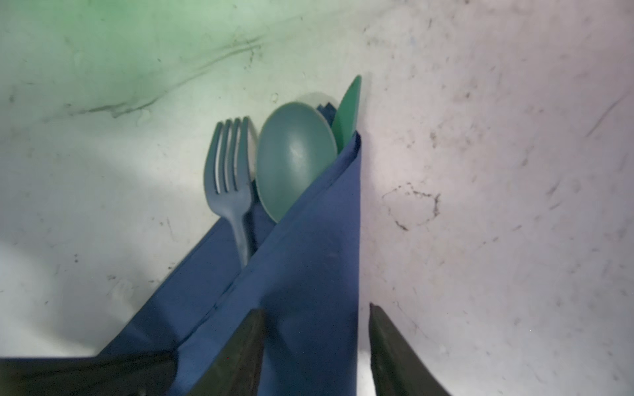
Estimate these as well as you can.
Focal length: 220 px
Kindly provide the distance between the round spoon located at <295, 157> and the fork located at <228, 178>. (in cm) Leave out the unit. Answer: 3.7
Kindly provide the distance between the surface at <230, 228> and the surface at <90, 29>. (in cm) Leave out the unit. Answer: 13.9
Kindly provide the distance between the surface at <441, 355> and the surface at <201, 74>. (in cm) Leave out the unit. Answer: 17.7
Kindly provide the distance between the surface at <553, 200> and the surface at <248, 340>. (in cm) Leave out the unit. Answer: 13.5
